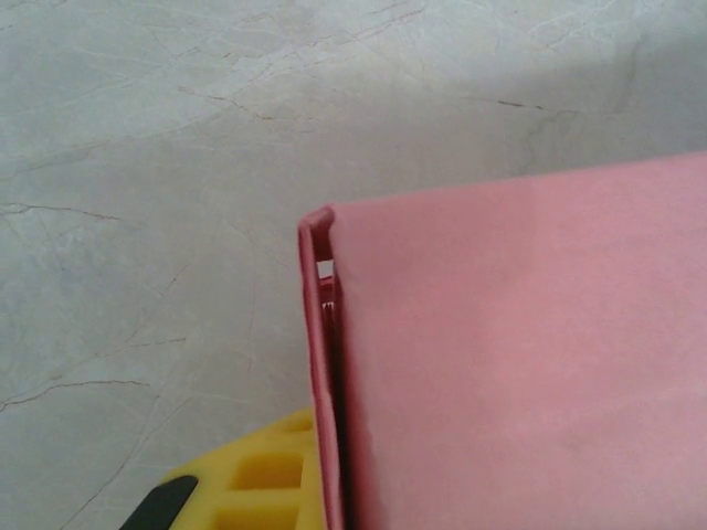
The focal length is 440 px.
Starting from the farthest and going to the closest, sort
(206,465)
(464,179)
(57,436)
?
1. (464,179)
2. (57,436)
3. (206,465)

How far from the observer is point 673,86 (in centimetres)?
17.1

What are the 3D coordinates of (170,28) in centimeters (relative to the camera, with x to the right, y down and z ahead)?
(-6.6, -8.9, 16.0)

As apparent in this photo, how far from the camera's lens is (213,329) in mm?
138

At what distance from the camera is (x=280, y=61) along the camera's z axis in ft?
0.525

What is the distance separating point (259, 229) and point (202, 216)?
1.9 centimetres

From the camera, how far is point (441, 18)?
17.0cm

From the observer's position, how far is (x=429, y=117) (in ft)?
0.524

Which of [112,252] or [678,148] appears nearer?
[112,252]

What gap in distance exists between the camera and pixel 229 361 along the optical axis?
136mm

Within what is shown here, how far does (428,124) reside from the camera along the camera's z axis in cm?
15.9

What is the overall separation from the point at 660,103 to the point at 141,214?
0.199m

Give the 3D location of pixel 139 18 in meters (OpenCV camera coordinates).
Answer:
(-0.077, -0.092, 0.160)

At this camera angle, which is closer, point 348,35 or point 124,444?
point 124,444

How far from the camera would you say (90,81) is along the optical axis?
153 mm

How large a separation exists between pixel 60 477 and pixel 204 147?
11.2cm

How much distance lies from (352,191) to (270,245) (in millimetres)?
34

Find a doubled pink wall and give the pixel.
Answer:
[519,353]
